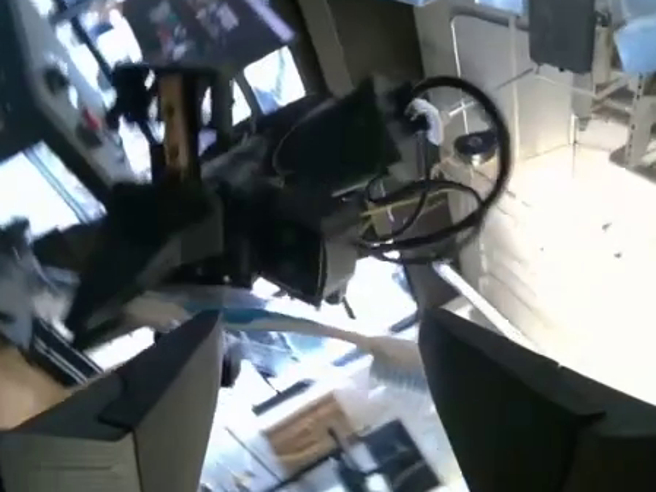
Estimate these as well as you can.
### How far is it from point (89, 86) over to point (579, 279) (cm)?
316.5 centimeters

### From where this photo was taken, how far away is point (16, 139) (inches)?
31.3 inches

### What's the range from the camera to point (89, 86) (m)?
1.144 meters

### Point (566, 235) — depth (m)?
3.213 meters

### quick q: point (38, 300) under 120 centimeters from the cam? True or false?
true

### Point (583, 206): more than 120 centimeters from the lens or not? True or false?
true

